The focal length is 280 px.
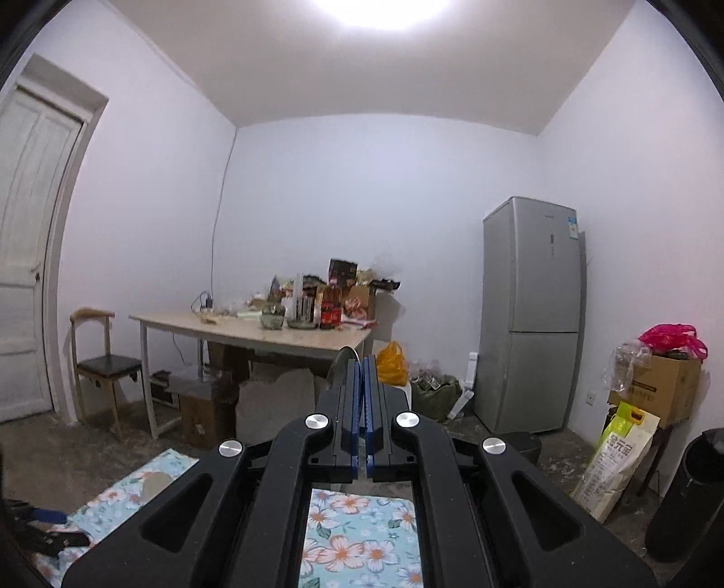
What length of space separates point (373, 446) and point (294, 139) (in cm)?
306.1

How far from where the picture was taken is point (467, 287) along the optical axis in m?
2.23

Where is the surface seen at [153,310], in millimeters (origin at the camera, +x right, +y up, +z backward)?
(-1668, -83, -1821)

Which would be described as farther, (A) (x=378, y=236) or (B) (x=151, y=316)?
(A) (x=378, y=236)

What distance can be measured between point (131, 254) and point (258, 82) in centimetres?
190.6

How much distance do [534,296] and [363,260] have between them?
55.17 inches

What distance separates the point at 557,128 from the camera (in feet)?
5.65

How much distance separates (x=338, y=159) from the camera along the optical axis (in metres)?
2.43

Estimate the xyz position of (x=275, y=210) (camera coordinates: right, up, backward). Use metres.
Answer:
(-0.791, 0.861, -2.500)

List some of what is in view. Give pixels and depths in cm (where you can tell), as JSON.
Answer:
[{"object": "black bin", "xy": [688, 493]}, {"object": "chair", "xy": [104, 362]}, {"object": "cluttered desk", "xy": [254, 334], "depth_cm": 111.8}, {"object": "yellow bag", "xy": [615, 457]}, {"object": "grey fridge", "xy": [529, 316], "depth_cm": 157.2}, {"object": "cardboard box", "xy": [655, 385]}]

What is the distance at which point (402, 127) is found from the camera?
2.36m

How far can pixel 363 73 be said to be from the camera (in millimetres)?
1826

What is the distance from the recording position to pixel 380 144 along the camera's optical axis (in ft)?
7.82

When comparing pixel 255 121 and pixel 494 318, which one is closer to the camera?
pixel 494 318

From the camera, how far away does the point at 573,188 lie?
167.7 centimetres

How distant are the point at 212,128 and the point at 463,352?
3.29 m

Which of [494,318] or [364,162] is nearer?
[494,318]

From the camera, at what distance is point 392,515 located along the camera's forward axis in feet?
1.30
